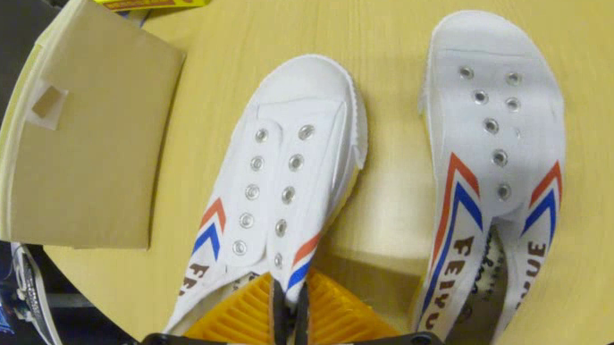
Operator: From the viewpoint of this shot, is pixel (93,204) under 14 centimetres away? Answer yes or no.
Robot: No
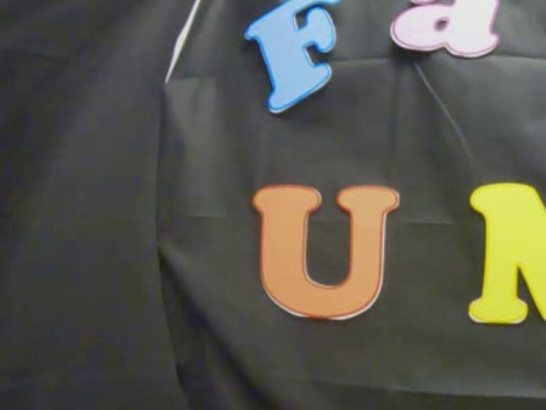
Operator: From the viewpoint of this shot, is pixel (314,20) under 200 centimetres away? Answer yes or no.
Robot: Yes
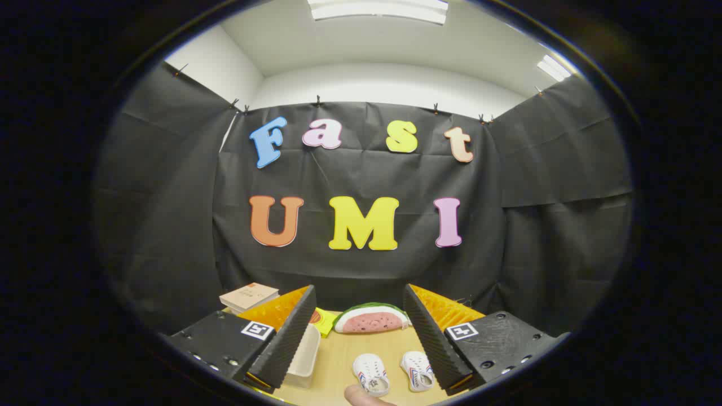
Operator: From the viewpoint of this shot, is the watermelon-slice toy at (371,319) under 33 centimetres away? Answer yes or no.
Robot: No
